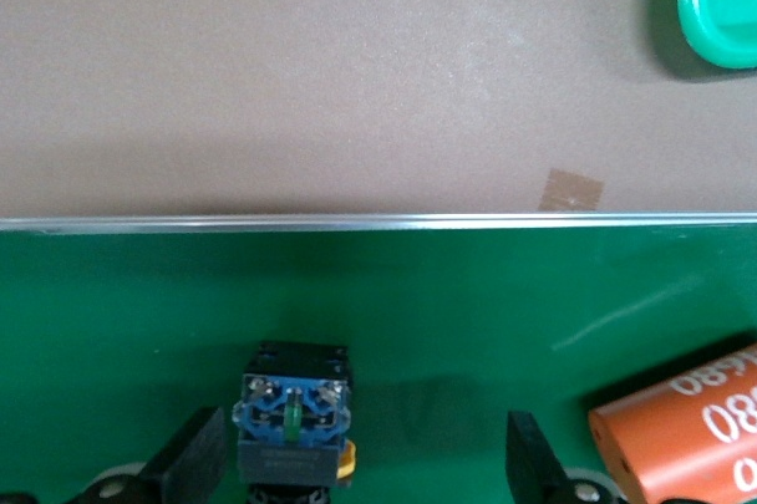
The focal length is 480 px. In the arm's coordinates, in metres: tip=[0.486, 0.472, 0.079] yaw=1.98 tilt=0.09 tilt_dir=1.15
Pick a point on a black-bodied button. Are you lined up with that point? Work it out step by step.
Black-bodied button: at (295, 427)
Spot straight below the gripper: (369, 398)
Gap right in the picture: about -0.023 m
Gap up in the picture: about 0.005 m, ignoring height (the point only appears below the landing spot because of the viewpoint)
Picture right, in the arm's axes = (cos(yaw), sin(yaw)) = (cos(1.98), sin(1.98)) = (-0.398, 0.917)
Picture up, in the arm's axes = (-sin(yaw), cos(yaw)) = (-0.917, -0.398)
Move = gap right * picture right + gap up * picture up = -0.023 * (-0.398, 0.917) + 0.005 * (-0.917, -0.398) = (0.005, -0.023) m
New position = tip + move = (0.486, 0.472) + (0.005, -0.023) = (0.491, 0.449) m
Distance to move = sqrt(0.005^2 + (-0.023)^2) = 0.024 m
Lined up (within 0.02 m)? 0.024 >= 0.02, so no
